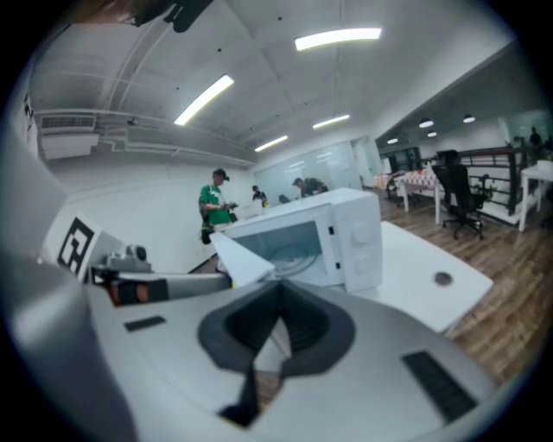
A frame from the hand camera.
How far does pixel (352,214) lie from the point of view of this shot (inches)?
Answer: 9.8 inches
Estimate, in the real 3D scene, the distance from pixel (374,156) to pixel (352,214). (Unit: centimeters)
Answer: 578.8 centimeters
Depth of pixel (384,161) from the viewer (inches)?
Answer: 102.6 inches
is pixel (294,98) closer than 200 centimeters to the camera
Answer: no
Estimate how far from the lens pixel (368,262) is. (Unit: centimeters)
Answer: 26.0 centimeters
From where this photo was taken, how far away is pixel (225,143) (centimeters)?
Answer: 410.0 centimeters
